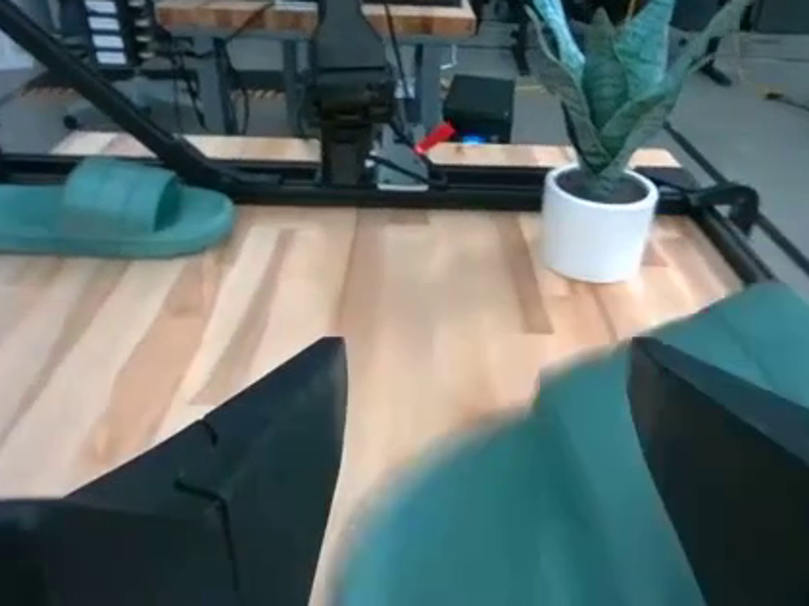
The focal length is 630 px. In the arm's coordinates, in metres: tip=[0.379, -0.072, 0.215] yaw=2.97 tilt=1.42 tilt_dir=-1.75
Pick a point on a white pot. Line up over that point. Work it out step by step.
White pot: at (594, 233)
Spot straight below the gripper: below the image
Offset right in the image ≈ 0.125 m
Offset up in the image ≈ 0.381 m
Image right, in the arm's axes = (cos(yaw), sin(yaw)) = (cos(2.97), sin(2.97)) = (-0.985, 0.171)
Image up, in the arm's axes = (-sin(yaw), cos(yaw)) = (-0.171, -0.985)
Move = offset right · image right + offset up · image up = 0.125 · (-0.985, 0.171) + 0.381 · (-0.171, -0.985) = (-0.188, -0.354) m
Target = tip + move = (0.379, -0.072) + (-0.188, -0.354) = (0.191, -0.426) m
Length of the move = √((-0.188)² + (-0.354)²) = 0.401 m
Lined up already (within 0.02 m)? 0.401 ≥ 0.02, so no
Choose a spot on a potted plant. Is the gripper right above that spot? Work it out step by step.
Potted plant: at (615, 79)
Spot straight below the gripper: below the image
Offset right in the image ≈ 0.124 m
Offset up in the image ≈ 0.402 m
Image right, in the arm's axes = (cos(yaw), sin(yaw)) = (cos(2.97), sin(2.97)) = (-0.985, 0.171)
Image up, in the arm's axes = (-sin(yaw), cos(yaw)) = (-0.171, -0.985)
Move = offset right · image right + offset up · image up = 0.124 · (-0.985, 0.171) + 0.402 · (-0.171, -0.985) = (-0.191, -0.375) m
Target = tip + move = (0.379, -0.072) + (-0.191, -0.375) = (0.188, -0.447) m
Length of the move = √((-0.191)² + (-0.375)²) = 0.421 m
Lined up (within 0.02 m)? 0.421 ≥ 0.02, so no
